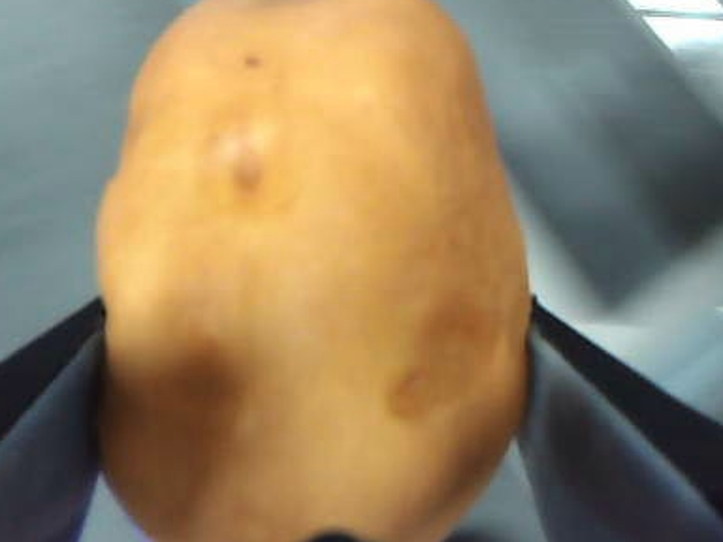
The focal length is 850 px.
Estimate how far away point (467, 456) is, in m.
0.100
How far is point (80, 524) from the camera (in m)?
0.113
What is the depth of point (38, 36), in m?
0.369
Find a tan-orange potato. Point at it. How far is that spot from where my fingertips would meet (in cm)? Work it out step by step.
Where the fingertips would meet: pixel (323, 315), depth ~ 13.4 cm
Tan-orange potato: pixel (311, 239), depth ~ 9.5 cm
Ahead = object depth - fingertip depth = 9.5 - 13.4 = -3.9 cm
Right of the fingertips ~ -0.1 cm
Down from the fingertips ~ -1.6 cm
Straight-line distance = sqrt(ahead**2 + right**2 + down**2) = sqrt((-3.9)**2 + (-0.1)**2 + (-1.6)**2) = 4.2 cm
